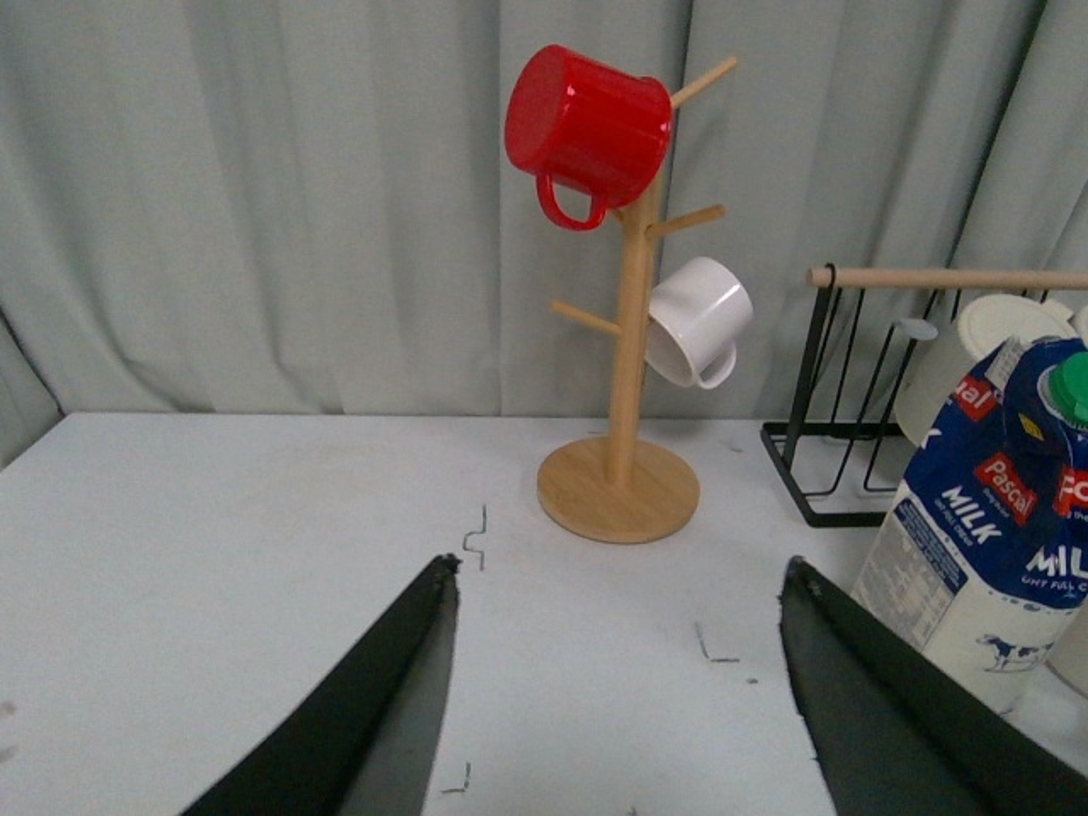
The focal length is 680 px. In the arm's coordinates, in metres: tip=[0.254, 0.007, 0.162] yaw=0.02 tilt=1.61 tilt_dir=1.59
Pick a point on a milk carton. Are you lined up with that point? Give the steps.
Milk carton: pixel (976, 565)
Going straight down, the gripper lands: below the picture
Gap right in the picture ≈ 0.195 m
Gap up in the picture ≈ 0.163 m
Picture right, in the arm's axes = (cos(yaw), sin(yaw)) = (cos(0.02), sin(0.02)) = (1.000, 0.020)
Picture up, in the arm's axes = (-sin(yaw), cos(yaw)) = (-0.020, 1.000)
Move = gap right * picture right + gap up * picture up = 0.195 * (1.000, 0.020) + 0.163 * (-0.020, 1.000) = (0.192, 0.167) m
New position = tip + move = (0.254, 0.007) + (0.192, 0.167) = (0.446, 0.174) m
Length of the move = sqrt(0.192^2 + 0.167^2) = 0.254 m
Lined up (within 0.02 m)? 0.254 >= 0.02, so no
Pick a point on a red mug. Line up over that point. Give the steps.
Red mug: pixel (587, 123)
Going straight down, the gripper lands: below the picture
Gap right in the picture ≈ 0.011 m
Gap up in the picture ≈ 0.293 m
Picture right, in the arm's axes = (cos(yaw), sin(yaw)) = (cos(0.02), sin(0.02)) = (1.000, 0.020)
Picture up, in the arm's axes = (-sin(yaw), cos(yaw)) = (-0.020, 1.000)
Move = gap right * picture right + gap up * picture up = 0.011 * (1.000, 0.020) + 0.293 * (-0.020, 1.000) = (0.005, 0.293) m
New position = tip + move = (0.254, 0.007) + (0.005, 0.293) = (0.259, 0.300) m
Length of the move = sqrt(0.005^2 + 0.293^2) = 0.293 m
Lined up before the move (within 0.02 m)? 0.293 >= 0.02, so no
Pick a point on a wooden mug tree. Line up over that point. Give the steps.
Wooden mug tree: pixel (614, 488)
Going straight down, the gripper lands: below the picture
Gap right in the picture ≈ 0.053 m
Gap up in the picture ≈ 0.354 m
Picture right, in the arm's axes = (cos(yaw), sin(yaw)) = (cos(0.02), sin(0.02)) = (1.000, 0.020)
Picture up, in the arm's axes = (-sin(yaw), cos(yaw)) = (-0.020, 1.000)
Move = gap right * picture right + gap up * picture up = 0.053 * (1.000, 0.020) + 0.354 * (-0.020, 1.000) = (0.046, 0.355) m
New position = tip + move = (0.254, 0.007) + (0.046, 0.355) = (0.300, 0.362) m
Length of the move = sqrt(0.046^2 + 0.355^2) = 0.358 m
Lined up before the move (within 0.02 m)? 0.358 >= 0.02, so no
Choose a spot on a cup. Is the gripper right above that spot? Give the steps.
Cup: pixel (701, 306)
Going straight down, the gripper lands: below the picture
Gap right in the picture ≈ 0.100 m
Gap up in the picture ≈ 0.361 m
Picture right, in the arm's axes = (cos(yaw), sin(yaw)) = (cos(0.02), sin(0.02)) = (1.000, 0.020)
Picture up, in the arm's axes = (-sin(yaw), cos(yaw)) = (-0.020, 1.000)
Move = gap right * picture right + gap up * picture up = 0.100 * (1.000, 0.020) + 0.361 * (-0.020, 1.000) = (0.093, 0.363) m
New position = tip + move = (0.254, 0.007) + (0.093, 0.363) = (0.347, 0.370) m
Length of the move = sqrt(0.093^2 + 0.363^2) = 0.375 m
Lined up (within 0.02 m)? 0.375 >= 0.02, so no
